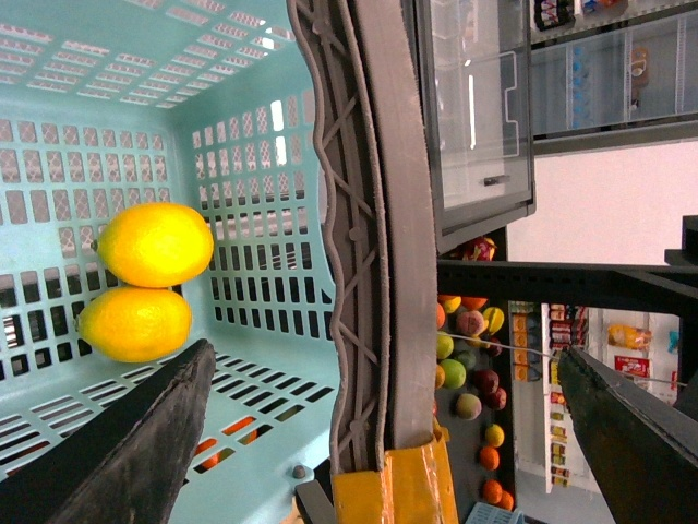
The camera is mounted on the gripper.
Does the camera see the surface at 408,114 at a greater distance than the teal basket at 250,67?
Nope
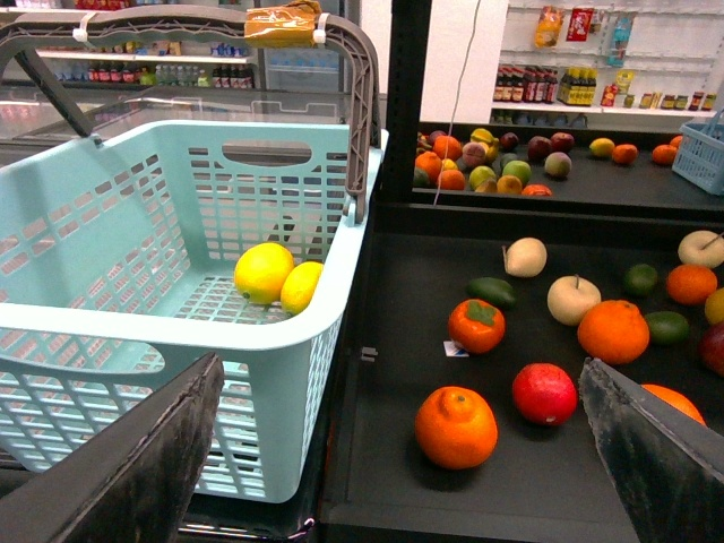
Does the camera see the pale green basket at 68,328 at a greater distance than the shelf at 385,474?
Nope
